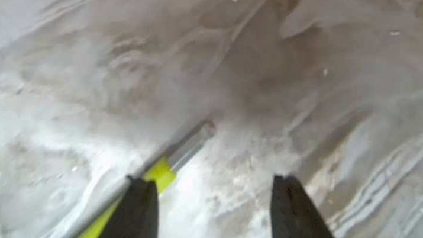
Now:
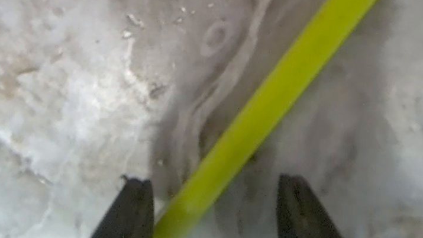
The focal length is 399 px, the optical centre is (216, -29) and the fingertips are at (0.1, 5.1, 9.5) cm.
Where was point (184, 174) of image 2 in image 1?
out of view
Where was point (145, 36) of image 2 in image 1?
[6, 191]
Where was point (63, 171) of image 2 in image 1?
out of view
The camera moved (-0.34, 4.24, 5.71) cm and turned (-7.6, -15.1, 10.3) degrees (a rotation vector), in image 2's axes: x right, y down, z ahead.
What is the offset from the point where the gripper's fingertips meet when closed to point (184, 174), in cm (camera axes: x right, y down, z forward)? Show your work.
In image 1: out of view, so can't triangulate
Depth by eye ≈ 9.9 cm
Right of the camera ≈ -0.8 cm
Down from the camera ≈ 4.7 cm
From the fingertips = (right, down, depth) − fingertips = (-0.8, 4.7, 9.9) − (0.1, 5.1, 9.5) = (-0.9, -0.4, 0.4) cm
Is that point where the fingertips would close? maybe
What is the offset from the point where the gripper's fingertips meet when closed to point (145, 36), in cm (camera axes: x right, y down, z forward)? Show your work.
In image 1: (6, 191)
Lens distortion: small, but non-square pixels can throw off triangulation
Depth by eye ≈ 9.4 cm
Right of the camera = (x − centre x) × depth / focal length = (145 − 216) × 9.4 / 399 = -1.7 cm
Down from the camera = (y − centre y) × depth / focal length = (36 − (-29)) × 9.4 / 399 = 1.5 cm
From the fingertips = (right, down, depth) − fingertips = (-1.7, 1.5, 9.4) − (0.1, 5.1, 9.5) = (-1.8, -3.6, -0.1) cm
Is that point where the fingertips would close? no
